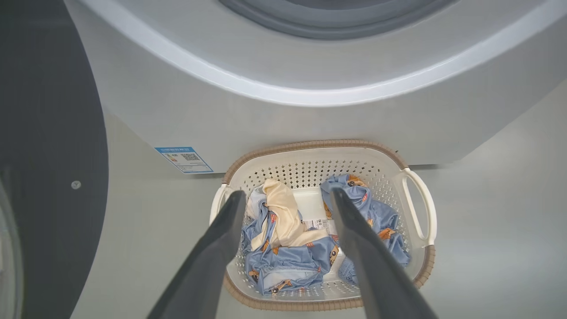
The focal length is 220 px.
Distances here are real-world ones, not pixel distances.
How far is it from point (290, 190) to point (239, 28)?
0.939ft

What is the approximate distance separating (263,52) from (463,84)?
9.20 inches

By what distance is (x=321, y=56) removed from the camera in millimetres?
233

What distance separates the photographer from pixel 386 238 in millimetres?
319

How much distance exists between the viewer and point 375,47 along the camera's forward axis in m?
0.22

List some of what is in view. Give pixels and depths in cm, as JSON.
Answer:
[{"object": "blue sticker", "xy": [184, 159], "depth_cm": 40.4}, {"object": "clothes", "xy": [288, 261], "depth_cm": 35.1}]

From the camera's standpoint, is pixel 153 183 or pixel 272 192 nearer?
pixel 272 192

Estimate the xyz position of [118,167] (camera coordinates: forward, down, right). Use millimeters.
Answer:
(505, -4, -391)

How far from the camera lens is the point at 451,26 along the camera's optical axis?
20.5 cm

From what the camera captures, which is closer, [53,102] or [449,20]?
[53,102]

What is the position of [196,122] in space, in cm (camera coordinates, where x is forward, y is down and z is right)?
(30.5, -6.5, -12.4)

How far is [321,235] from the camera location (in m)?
0.38

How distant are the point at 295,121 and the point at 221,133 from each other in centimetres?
11.3

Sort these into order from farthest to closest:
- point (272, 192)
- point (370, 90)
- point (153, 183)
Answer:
point (153, 183) > point (272, 192) > point (370, 90)

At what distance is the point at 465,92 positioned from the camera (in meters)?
0.26

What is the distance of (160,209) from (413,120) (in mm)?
500

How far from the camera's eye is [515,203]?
1.403 feet

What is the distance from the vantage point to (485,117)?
0.30 m
